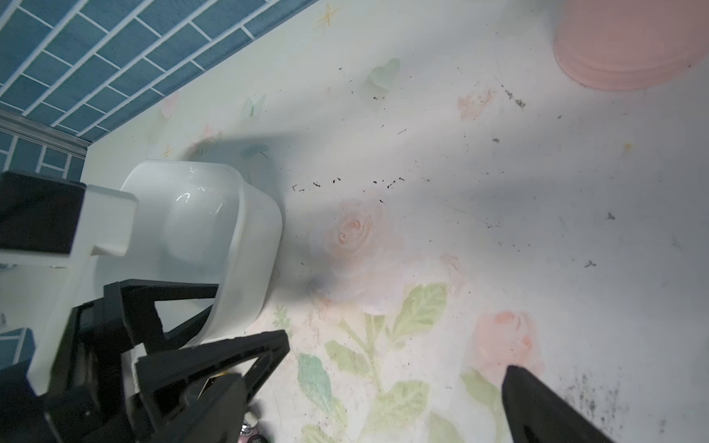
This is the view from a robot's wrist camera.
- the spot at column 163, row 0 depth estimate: 41.9 cm
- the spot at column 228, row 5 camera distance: 43.2 cm
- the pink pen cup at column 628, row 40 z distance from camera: 16.3 cm
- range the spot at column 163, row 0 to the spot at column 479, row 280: 55.5 cm
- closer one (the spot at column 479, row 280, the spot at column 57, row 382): the spot at column 57, row 382
